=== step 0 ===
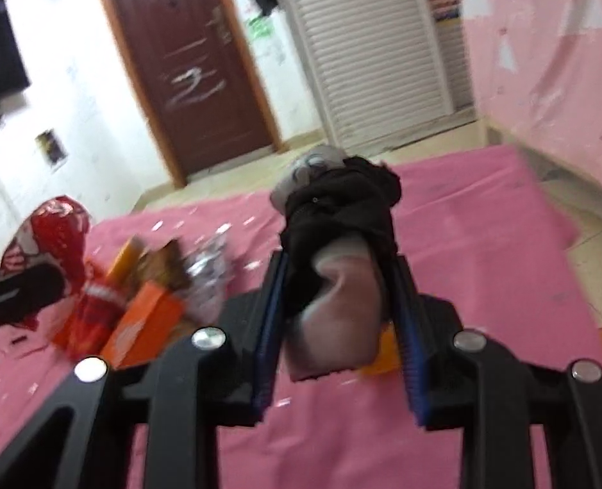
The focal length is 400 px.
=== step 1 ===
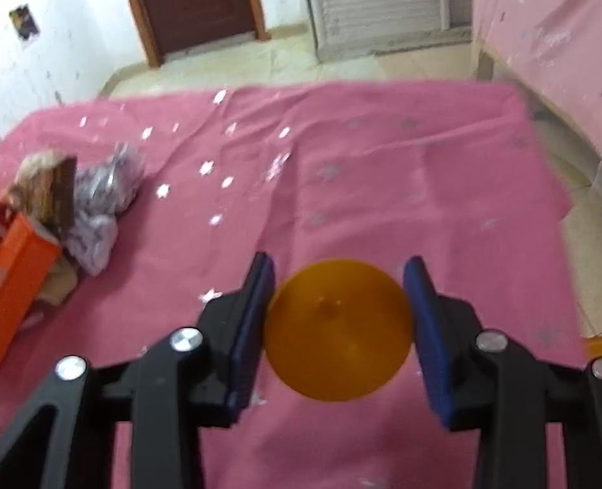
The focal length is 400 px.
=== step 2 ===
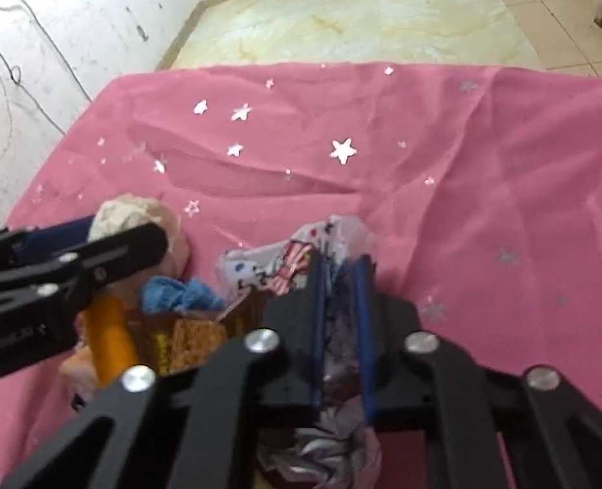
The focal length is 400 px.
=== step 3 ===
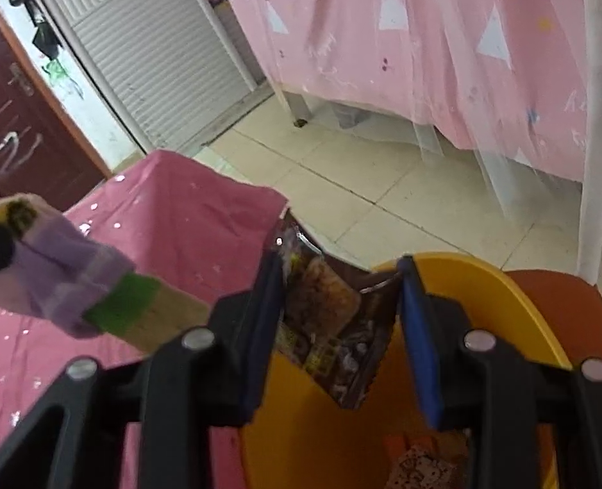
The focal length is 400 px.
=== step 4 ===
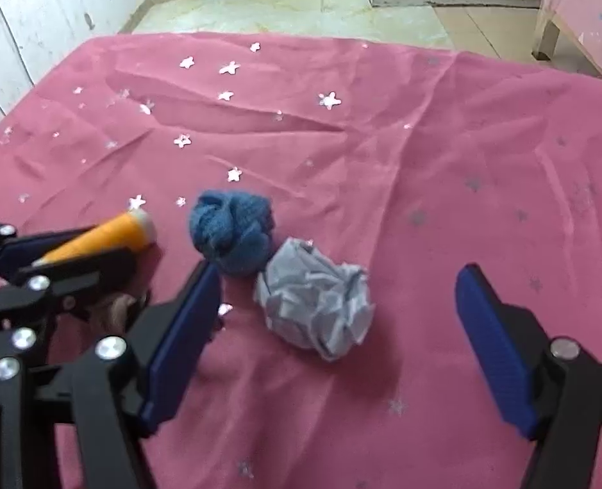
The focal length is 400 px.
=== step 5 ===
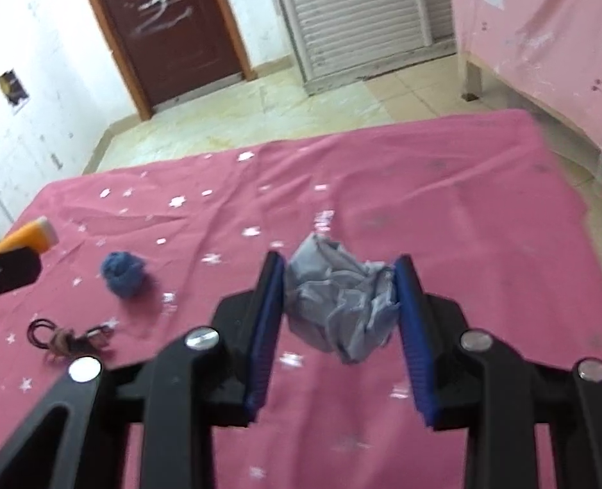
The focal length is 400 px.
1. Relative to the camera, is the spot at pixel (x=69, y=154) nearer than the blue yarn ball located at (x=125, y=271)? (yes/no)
No.
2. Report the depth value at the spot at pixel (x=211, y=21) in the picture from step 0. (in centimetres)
Close to 235 cm.
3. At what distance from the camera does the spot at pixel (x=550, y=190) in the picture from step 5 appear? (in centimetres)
I'd estimate 22 cm.
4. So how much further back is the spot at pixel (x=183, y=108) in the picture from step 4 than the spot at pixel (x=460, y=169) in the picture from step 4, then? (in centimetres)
5 cm farther.
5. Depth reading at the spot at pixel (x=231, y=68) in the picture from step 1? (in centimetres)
224 cm, roughly.
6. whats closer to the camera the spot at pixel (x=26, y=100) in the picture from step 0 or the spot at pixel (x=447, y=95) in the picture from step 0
Going with the spot at pixel (x=26, y=100) in the picture from step 0.
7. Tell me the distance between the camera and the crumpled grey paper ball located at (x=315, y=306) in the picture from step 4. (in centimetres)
Maybe 12 cm.
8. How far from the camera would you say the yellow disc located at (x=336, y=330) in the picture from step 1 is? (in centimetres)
Maybe 11 cm.
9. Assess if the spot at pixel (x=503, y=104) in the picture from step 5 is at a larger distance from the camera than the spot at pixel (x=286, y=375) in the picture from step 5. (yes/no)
Yes.
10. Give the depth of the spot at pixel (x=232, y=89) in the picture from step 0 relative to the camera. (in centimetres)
The camera is 261 cm from the spot at pixel (x=232, y=89) in the picture from step 0.
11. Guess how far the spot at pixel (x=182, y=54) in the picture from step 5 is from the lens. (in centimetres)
Looks like 243 cm.
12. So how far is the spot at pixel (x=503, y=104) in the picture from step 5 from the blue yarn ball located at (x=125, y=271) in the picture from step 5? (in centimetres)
About 171 cm, straight-line.
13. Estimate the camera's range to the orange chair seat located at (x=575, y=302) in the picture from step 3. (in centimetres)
Roughly 38 cm from the viewpoint.
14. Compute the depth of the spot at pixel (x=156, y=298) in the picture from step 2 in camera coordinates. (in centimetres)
The spot at pixel (x=156, y=298) in the picture from step 2 sits about 14 cm away.
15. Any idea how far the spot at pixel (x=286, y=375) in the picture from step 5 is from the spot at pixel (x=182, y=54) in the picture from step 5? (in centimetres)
Just about 274 cm.
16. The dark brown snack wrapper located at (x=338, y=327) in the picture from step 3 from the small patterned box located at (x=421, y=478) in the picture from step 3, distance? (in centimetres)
Roughly 33 cm.
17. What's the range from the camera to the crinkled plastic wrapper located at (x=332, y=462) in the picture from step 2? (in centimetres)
I'd estimate 10 cm.
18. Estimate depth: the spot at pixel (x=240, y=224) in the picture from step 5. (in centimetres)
Maybe 29 cm.
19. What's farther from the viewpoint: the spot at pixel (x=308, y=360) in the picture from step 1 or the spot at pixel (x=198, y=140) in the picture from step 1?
The spot at pixel (x=198, y=140) in the picture from step 1, by depth.
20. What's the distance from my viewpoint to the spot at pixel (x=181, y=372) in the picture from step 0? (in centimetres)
Maybe 8 cm.
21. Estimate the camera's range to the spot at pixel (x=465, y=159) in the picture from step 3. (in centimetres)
It's about 121 cm away.
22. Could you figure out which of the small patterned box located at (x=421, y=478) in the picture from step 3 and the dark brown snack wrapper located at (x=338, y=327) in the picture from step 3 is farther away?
That would be the small patterned box.
